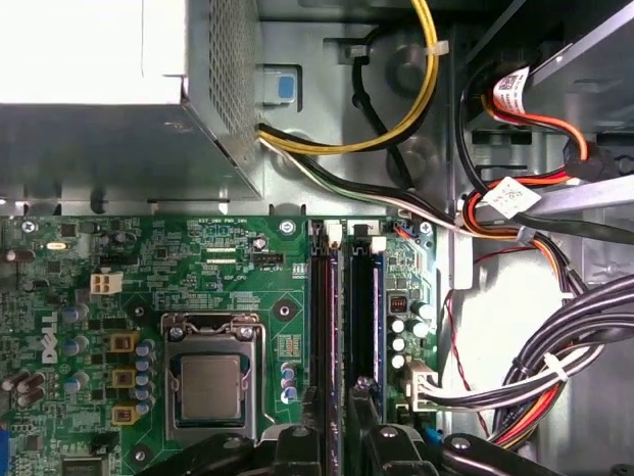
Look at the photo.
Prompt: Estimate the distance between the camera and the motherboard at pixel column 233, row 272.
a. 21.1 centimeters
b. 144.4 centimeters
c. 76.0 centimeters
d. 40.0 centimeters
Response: a

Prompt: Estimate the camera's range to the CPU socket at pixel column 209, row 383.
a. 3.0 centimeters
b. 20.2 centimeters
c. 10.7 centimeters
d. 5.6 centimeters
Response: b

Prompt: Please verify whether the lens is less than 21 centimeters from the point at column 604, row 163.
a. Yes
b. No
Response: a

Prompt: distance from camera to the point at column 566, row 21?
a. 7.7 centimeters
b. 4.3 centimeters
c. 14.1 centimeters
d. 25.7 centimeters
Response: c

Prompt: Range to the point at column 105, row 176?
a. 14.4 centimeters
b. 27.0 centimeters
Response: a

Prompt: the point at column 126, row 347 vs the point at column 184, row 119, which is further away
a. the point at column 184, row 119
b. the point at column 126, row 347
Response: b

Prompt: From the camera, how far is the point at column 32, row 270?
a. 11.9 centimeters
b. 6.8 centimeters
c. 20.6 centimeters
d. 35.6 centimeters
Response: c

